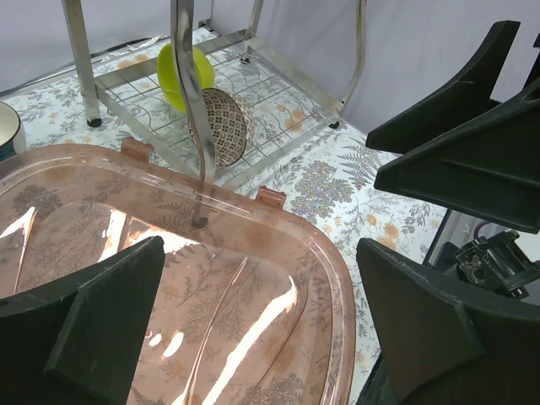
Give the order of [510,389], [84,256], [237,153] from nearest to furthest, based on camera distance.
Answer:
[510,389] < [84,256] < [237,153]

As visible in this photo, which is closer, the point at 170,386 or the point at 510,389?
the point at 510,389

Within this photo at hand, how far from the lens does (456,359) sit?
0.243 feet

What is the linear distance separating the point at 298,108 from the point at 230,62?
19.7 centimetres

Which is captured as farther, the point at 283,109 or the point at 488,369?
the point at 283,109

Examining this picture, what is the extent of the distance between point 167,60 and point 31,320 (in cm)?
56.7

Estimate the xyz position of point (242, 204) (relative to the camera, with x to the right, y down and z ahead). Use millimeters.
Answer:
(-26, -1, 411)

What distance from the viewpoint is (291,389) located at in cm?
39.6

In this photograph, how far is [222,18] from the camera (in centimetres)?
83.5

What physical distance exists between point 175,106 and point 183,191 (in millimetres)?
251

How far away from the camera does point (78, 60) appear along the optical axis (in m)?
0.46

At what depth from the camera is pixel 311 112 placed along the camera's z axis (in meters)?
0.72

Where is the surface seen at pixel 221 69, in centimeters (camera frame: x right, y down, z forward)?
(-9.4, -30.5, 74.1)

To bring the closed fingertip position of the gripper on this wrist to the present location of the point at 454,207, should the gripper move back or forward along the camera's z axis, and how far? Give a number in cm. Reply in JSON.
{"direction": "forward", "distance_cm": 2.8}

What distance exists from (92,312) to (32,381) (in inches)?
0.89

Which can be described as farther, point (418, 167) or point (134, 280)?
point (418, 167)

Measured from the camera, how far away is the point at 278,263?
461 millimetres

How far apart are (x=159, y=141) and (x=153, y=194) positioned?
138mm

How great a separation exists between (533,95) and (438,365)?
13.5cm

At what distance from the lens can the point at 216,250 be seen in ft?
1.56

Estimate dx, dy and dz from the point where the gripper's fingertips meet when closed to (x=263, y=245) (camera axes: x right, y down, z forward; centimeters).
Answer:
(0.2, 3.7, 30.3)

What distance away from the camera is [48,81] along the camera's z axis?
23.54 inches

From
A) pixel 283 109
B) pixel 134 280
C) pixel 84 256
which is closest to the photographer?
pixel 134 280

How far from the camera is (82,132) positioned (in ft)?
1.79

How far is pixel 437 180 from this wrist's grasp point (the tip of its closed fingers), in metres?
0.10

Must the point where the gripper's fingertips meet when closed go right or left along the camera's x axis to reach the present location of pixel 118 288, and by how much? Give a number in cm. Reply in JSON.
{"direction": "left", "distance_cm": 4.5}

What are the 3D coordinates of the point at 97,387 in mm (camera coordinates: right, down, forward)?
(-47, 51, 92)
